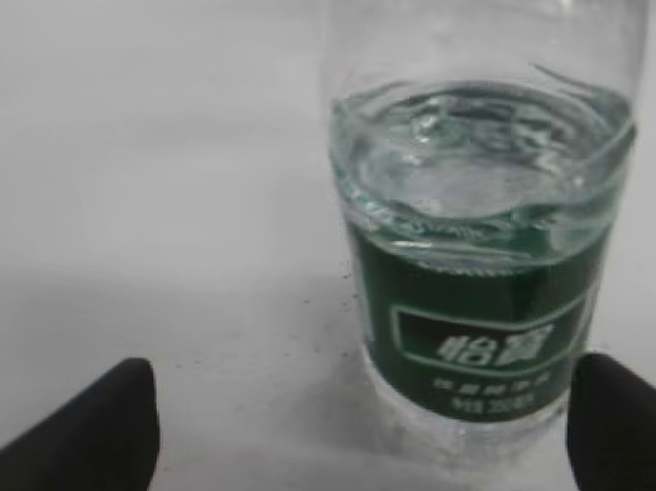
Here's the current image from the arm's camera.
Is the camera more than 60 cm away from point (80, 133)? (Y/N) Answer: N
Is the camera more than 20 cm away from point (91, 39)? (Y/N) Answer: Y
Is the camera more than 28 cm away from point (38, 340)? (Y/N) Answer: N
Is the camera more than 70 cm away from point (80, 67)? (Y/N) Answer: N
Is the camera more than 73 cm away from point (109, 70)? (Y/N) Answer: N
